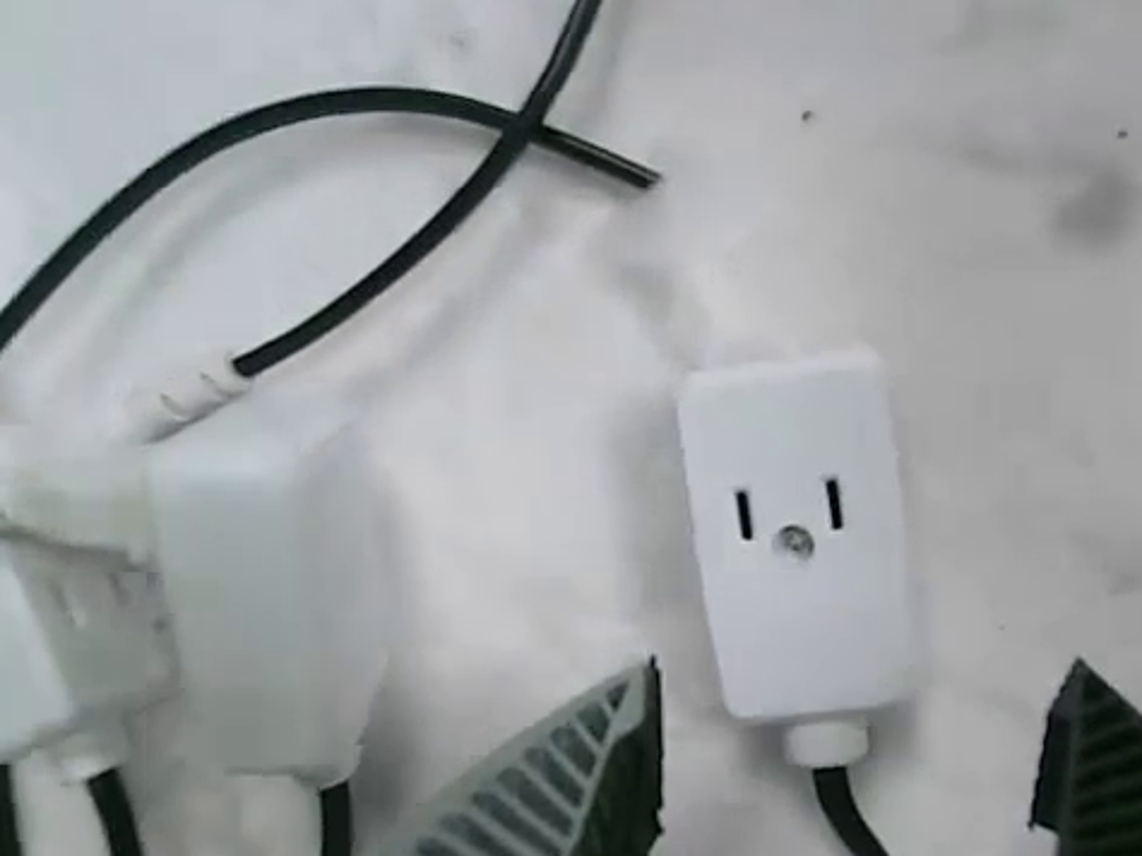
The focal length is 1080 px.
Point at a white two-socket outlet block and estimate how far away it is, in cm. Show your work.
Pixel: (784, 441)
Edge pixels: (778, 363), (823, 714)
Apparent size = sqrt((823 - 778)**2 + (714 - 363)**2) = 354 px
Physical size ~ 4.9 cm
Depth = focal length * physical size / apparent size = 1080 * 4.9 / 354 = 14.9 cm
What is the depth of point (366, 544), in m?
0.17
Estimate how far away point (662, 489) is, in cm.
16.8
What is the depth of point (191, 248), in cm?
18.1
